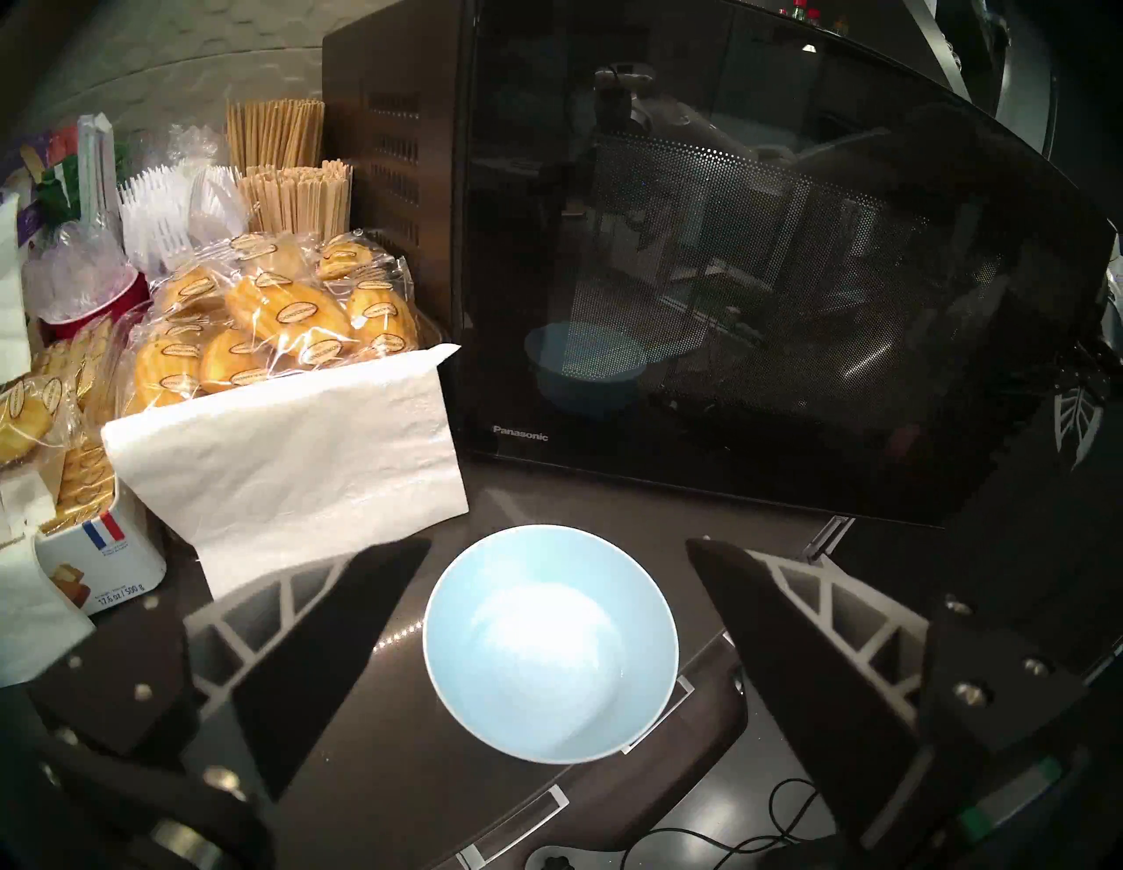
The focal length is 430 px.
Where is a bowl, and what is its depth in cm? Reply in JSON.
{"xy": [550, 643], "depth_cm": 23.0}
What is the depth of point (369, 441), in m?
0.23
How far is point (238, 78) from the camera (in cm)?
34.3
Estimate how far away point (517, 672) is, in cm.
21.6
